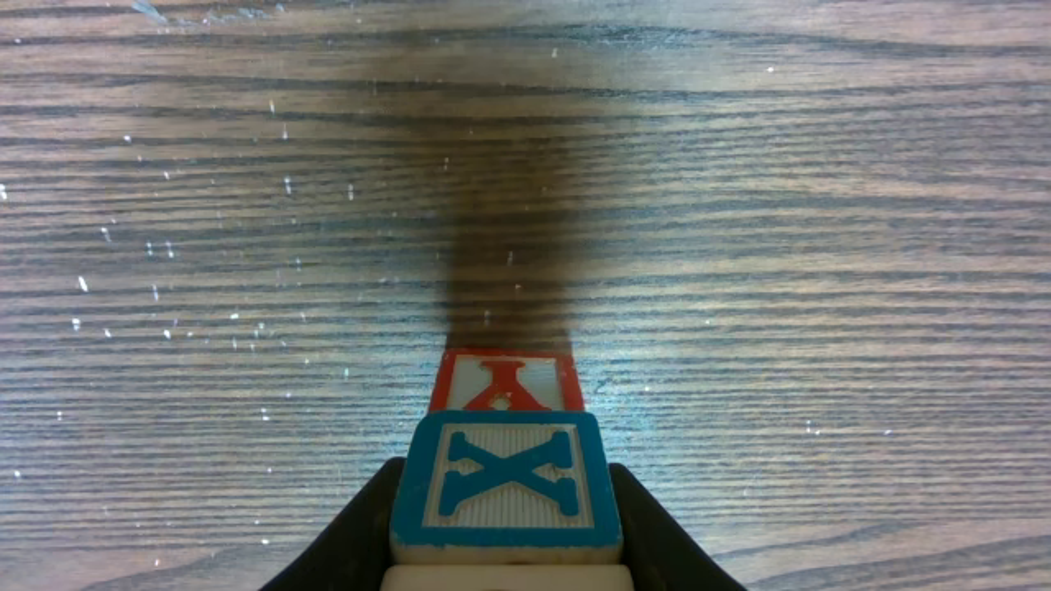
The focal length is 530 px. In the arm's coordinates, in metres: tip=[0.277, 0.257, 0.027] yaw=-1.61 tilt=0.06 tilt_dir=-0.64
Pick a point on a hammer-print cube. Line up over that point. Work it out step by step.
Hammer-print cube: pixel (490, 378)
Spot straight below the gripper: (516, 385)
Gap right in the image ≈ -0.005 m
Gap up in the image ≈ 0.010 m
Image right, in the arm's axes = (cos(yaw), sin(yaw)) = (cos(-1.61), sin(-1.61)) = (-0.039, -0.999)
Image up, in the arm's axes = (-sin(yaw), cos(yaw)) = (0.999, -0.039)
Move = gap right × image right + gap up × image up = -0.005 × (-0.039, -0.999) + 0.010 × (0.999, -0.039) = (0.010, 0.005) m
Goal = tip + move = (0.277, 0.257) + (0.010, 0.005) = (0.287, 0.262) m
Distance to move = √(0.010² + 0.005²) = 0.011 m
Already lined up (within 0.02 m)? 0.011 < 0.02, so yes
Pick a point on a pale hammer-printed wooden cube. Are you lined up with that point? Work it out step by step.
Pale hammer-printed wooden cube: pixel (504, 501)
Spot straight below the gripper: (516, 385)
Gap right in the image ≈ -0.003 m
Gap up in the image ≈ 0.015 m, ignoring height (the point only appears below the landing spot because of the viewpoint)
Image right, in the arm's axes = (cos(yaw), sin(yaw)) = (cos(-1.61), sin(-1.61)) = (-0.039, -0.999)
Image up, in the arm's axes = (-sin(yaw), cos(yaw)) = (0.999, -0.039)
Move = gap right × image right + gap up × image up = -0.003 × (-0.039, -0.999) + 0.015 × (0.999, -0.039) = (0.015, 0.002) m
Goal = tip + move = (0.277, 0.257) + (0.015, 0.002) = (0.292, 0.259) m
Distance to move = √(0.015² + 0.002²) = 0.015 m
Lined up (within 0.02 m)? 0.015 < 0.02, so yes
